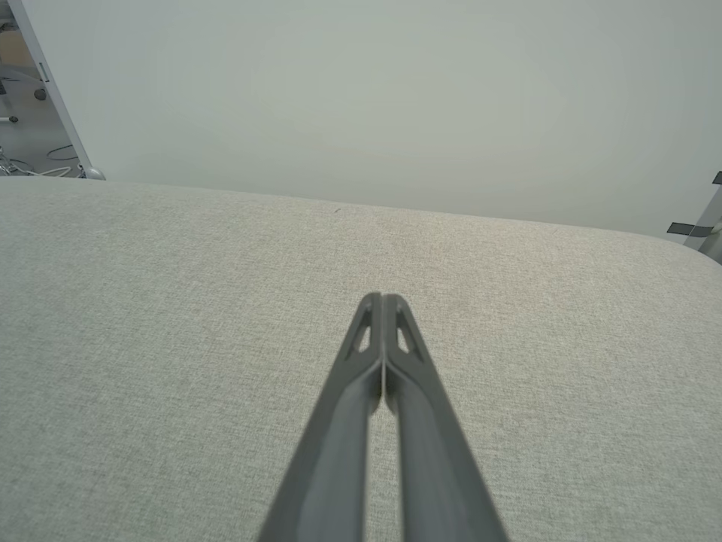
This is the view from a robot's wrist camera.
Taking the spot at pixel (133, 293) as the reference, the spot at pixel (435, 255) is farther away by 57 mm.
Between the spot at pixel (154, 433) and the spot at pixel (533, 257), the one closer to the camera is the spot at pixel (154, 433).
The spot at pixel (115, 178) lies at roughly 818 mm from the camera.
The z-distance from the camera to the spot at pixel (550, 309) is 308 mm.
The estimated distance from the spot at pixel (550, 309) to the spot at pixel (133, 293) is 349 mm.
